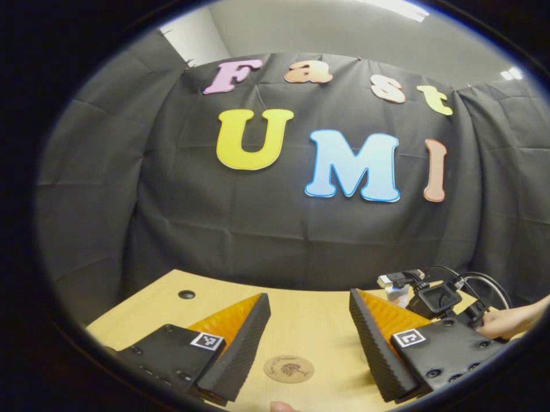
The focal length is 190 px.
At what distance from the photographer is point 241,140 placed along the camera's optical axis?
2.625 feet

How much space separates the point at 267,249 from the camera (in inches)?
30.65

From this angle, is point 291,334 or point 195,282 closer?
point 291,334

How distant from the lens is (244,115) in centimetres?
79.2

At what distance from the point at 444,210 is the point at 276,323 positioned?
972mm

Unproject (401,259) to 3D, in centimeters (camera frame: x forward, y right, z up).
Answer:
(68.6, 59.4, -29.3)

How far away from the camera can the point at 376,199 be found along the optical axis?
2.353ft

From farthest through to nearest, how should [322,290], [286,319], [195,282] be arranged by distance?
1. [322,290]
2. [195,282]
3. [286,319]

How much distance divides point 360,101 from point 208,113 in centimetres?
79.7

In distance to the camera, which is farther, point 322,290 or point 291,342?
point 322,290

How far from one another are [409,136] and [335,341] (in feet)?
3.33

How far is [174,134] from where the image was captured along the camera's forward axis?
84.3cm

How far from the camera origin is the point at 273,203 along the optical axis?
0.78 m

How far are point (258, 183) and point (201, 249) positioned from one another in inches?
17.53

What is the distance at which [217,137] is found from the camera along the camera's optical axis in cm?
81.1

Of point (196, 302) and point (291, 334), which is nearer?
point (291, 334)

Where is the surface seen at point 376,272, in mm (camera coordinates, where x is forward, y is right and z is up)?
(706, 459, -353)

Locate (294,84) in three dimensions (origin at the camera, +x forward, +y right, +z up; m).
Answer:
(0.777, 0.066, 0.740)

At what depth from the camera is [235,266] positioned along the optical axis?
2.618 feet

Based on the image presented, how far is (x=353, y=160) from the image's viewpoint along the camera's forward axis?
72.9cm

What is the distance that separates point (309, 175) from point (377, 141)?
0.38 meters

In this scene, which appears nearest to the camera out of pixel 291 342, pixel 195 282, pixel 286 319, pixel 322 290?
pixel 291 342

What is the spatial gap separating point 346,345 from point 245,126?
0.99m
